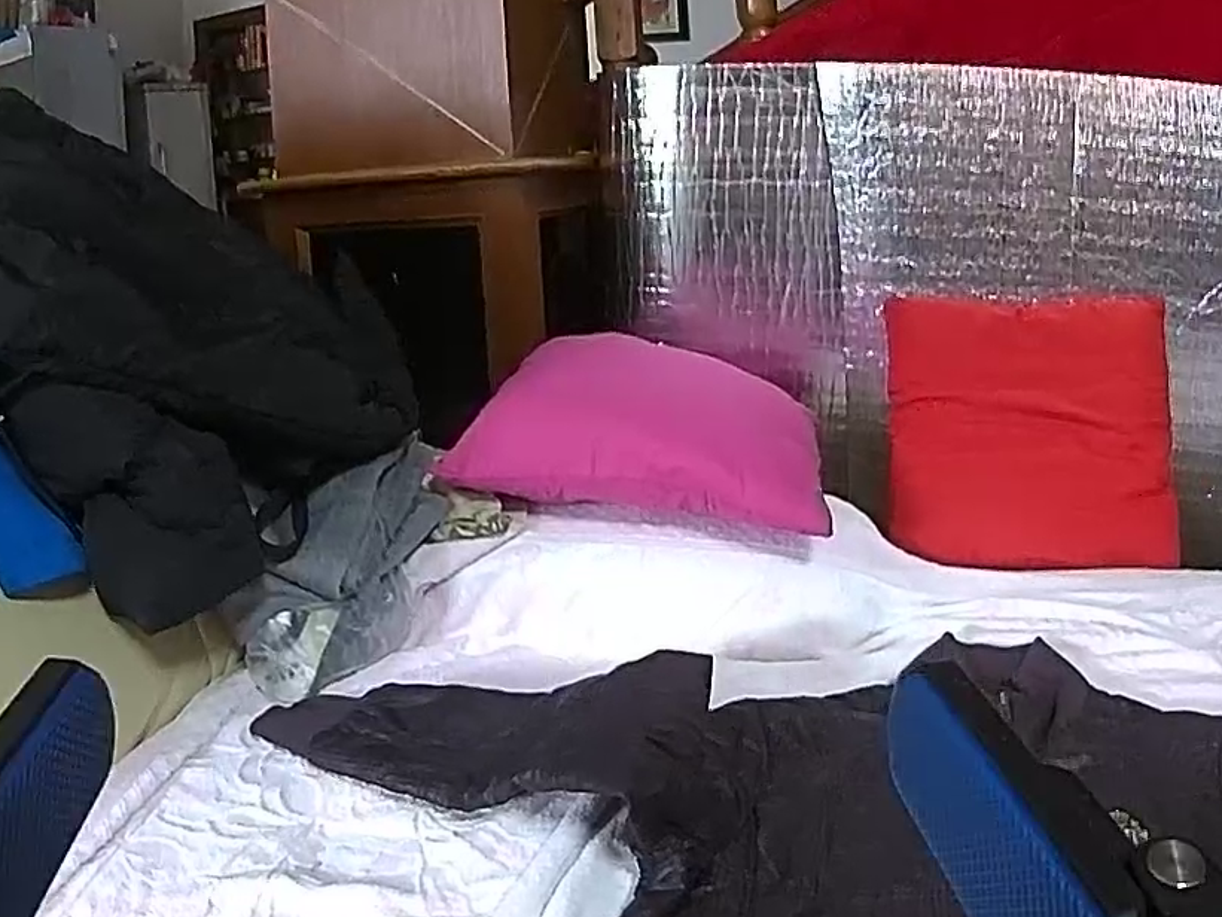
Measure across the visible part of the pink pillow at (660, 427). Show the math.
Actual span: about 35.3 cm
Edges: (484, 407), (816, 446)
Span in pixels = sqrt((816 - 484)^2 + (446 - 407)^2) = 334 px
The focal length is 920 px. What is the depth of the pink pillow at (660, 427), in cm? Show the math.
Distance = focal length * actual span / span in pixels = 920 * 35.3 / 334 = 97.2 cm
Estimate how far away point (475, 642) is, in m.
0.901
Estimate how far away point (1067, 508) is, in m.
0.931
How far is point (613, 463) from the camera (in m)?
0.897
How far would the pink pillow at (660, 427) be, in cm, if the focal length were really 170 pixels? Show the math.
Distance = focal length * actual span / span in pixels = 170 * 35.3 / 334 = 18.0 cm
